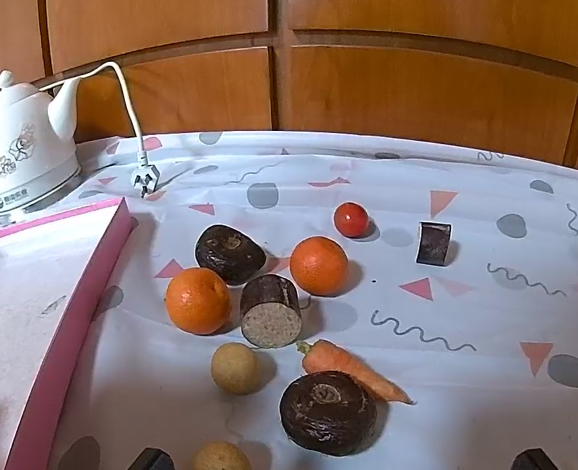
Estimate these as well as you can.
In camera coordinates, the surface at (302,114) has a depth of 0.524 m.
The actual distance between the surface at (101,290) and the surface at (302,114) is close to 0.351 m.
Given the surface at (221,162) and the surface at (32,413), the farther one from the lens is the surface at (221,162).
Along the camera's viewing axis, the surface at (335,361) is 0.197 m out.
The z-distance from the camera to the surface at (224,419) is 0.187 m.
